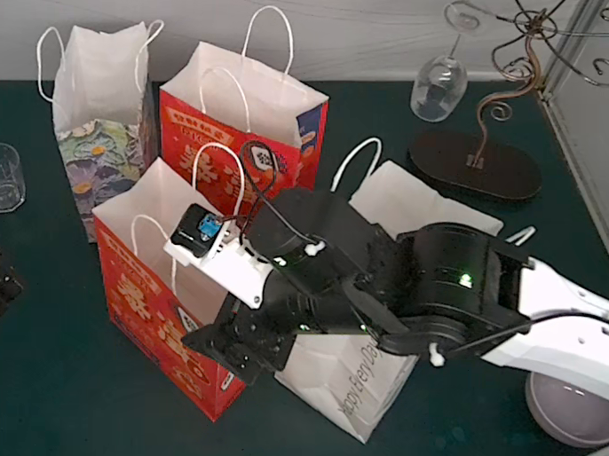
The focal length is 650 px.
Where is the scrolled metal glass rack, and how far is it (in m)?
(498, 170), 1.086 m
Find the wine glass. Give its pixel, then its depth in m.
(438, 89), 0.945 m
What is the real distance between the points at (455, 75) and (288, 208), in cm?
56.4
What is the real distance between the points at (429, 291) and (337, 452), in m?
0.510
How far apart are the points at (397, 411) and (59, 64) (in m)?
0.638
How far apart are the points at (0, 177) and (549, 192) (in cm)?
91.1
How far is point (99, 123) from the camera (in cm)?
83.5
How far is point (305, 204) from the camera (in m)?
0.442
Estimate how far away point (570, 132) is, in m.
1.230
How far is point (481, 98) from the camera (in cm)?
99.4
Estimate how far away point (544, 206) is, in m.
1.068
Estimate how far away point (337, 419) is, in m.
0.824
